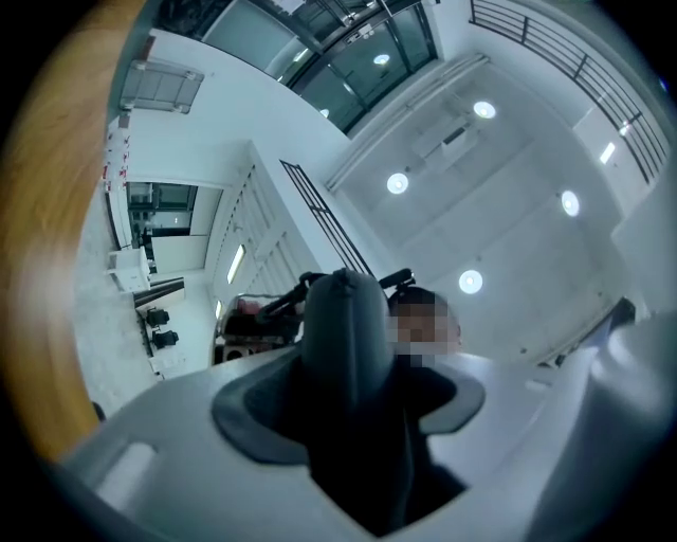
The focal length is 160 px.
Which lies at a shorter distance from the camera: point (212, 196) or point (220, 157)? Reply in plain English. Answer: Of point (212, 196) and point (220, 157), nearest the camera position is point (220, 157).
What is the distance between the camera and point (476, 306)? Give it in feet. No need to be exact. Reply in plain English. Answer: The camera is separated from point (476, 306) by 10 feet.
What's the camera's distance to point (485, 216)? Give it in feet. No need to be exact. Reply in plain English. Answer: Judging by eye, point (485, 216) is 9 feet from the camera.
